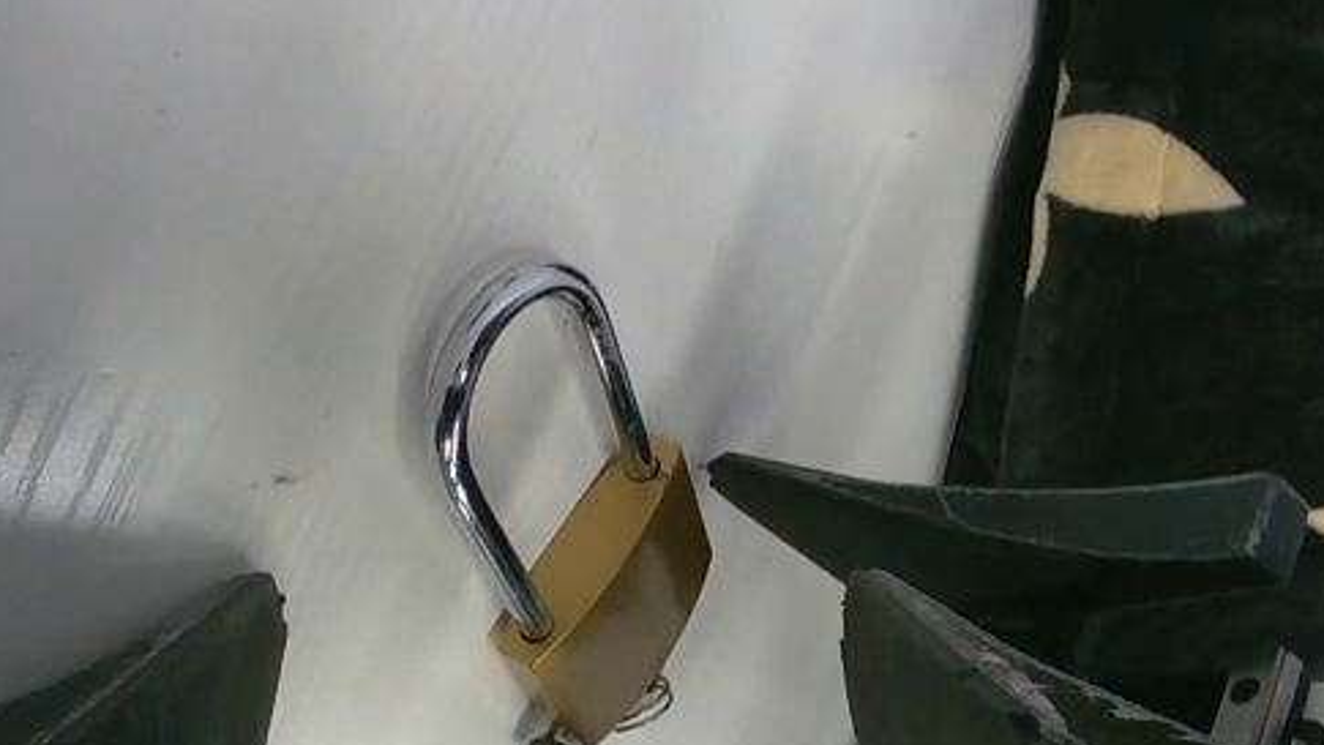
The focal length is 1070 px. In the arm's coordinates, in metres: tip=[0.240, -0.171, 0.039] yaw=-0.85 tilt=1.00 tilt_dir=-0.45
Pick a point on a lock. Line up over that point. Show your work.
Lock: pixel (588, 629)
Going straight down, the gripper lands at: (376, 517)
Offset right in the picture ≈ 0.040 m
Offset up in the picture ≈ -0.043 m
Picture right, in the arm's axes = (cos(yaw), sin(yaw)) = (cos(-0.85), sin(-0.85)) = (0.660, -0.751)
Picture up, in the arm's axes = (-sin(yaw), cos(yaw)) = (0.751, 0.660)
Move = offset right × picture right + offset up × picture up = 0.040 × (0.660, -0.751) + (-0.043) × (0.751, 0.660) = (-0.006, -0.058) m
Target = tip + move = (0.240, -0.171) + (-0.006, -0.058) = (0.234, -0.229) m
Distance to move = √((-0.006)² + (-0.058)²) = 0.058 m
Lined up already (within 0.02 m)? 0.058 ≥ 0.02, so no
